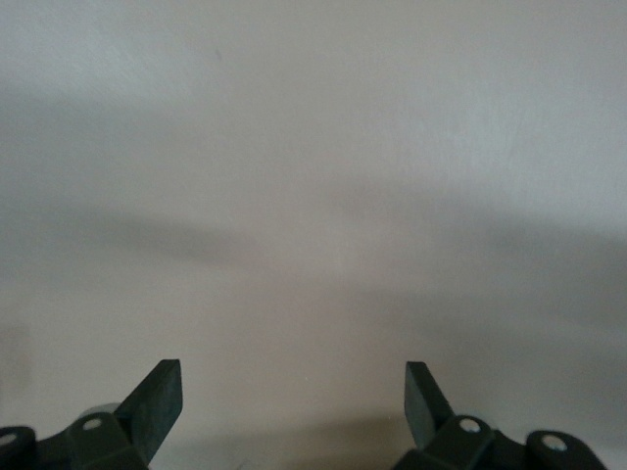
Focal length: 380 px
- distance from camera to the surface at column 182, row 360, in centimetres?
- ~34.6 cm
- distance from camera to the surface at column 145, row 80, in centimetres?
- ~27.9 cm
- distance from camera to the surface at column 29, row 63, in centimetres?
- ~27.0 cm
- distance from camera to the surface at column 126, row 278, in centimetres?
- ~32.0 cm
- distance from camera to the surface at column 456, row 325, in centimetres?
- ~35.8 cm
